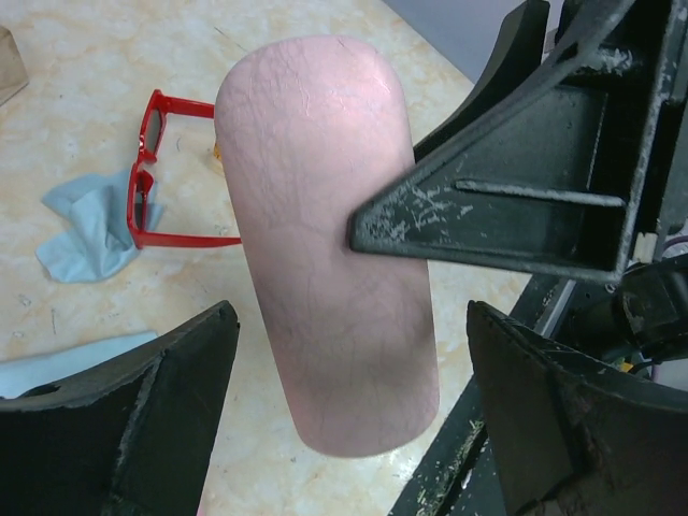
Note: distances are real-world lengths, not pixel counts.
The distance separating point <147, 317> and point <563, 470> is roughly 31.7 centimetres.
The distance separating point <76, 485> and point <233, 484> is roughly 27.0 centimetres.
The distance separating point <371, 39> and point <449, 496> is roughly 55.8 centimetres.
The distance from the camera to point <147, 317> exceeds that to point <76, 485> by 26.1 centimetres.
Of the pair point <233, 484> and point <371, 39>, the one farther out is point <371, 39>.
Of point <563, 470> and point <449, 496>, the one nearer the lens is point <563, 470>.
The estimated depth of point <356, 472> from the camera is 33.4 centimetres.
